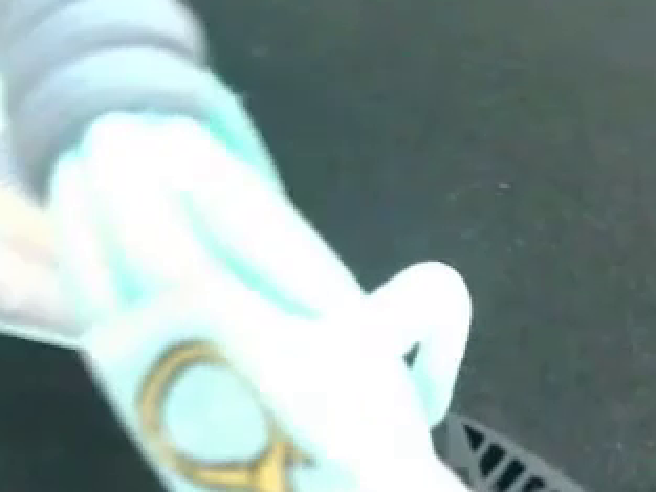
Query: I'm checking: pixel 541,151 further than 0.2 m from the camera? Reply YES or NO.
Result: YES
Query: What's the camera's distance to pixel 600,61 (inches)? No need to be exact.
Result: 14
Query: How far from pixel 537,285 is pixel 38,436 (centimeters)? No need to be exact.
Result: 18
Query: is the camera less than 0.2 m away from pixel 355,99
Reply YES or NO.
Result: NO
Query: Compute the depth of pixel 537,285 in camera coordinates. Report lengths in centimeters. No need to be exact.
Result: 33
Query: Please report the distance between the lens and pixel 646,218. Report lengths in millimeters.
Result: 336
